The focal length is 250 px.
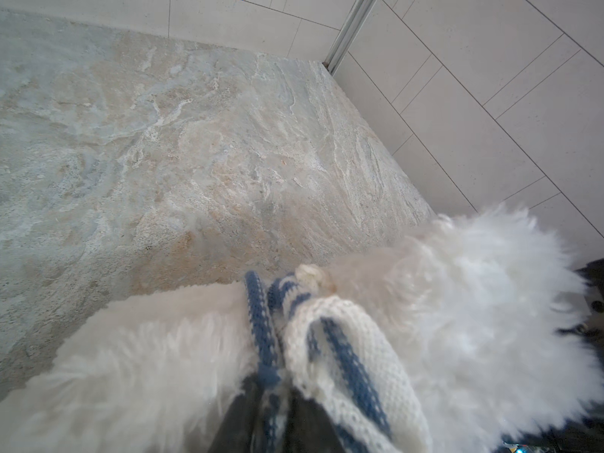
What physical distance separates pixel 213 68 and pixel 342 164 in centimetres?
30.7

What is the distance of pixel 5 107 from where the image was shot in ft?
0.85

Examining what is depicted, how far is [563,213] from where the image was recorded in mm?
538

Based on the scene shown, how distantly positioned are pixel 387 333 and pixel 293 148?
43.4 cm

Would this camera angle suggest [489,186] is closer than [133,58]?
No

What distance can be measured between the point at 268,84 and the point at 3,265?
513 millimetres

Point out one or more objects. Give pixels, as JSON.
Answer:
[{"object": "navy-and-white striped knit shirt", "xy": [340, 353]}]

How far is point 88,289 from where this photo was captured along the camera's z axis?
21.5cm

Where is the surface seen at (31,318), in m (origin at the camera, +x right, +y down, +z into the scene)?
(-0.227, 0.072, 0.185)

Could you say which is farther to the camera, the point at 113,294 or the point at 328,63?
the point at 328,63

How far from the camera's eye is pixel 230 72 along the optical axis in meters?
0.51

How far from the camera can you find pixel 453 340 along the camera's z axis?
0.287ft

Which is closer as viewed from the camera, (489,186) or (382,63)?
(489,186)

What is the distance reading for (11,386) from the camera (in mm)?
161

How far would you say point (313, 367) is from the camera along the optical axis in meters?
0.08

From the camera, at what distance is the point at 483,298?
8.8 cm

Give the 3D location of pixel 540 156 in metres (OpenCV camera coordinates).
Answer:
(0.448, -0.122, 0.543)

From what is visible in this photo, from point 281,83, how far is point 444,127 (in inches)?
15.23
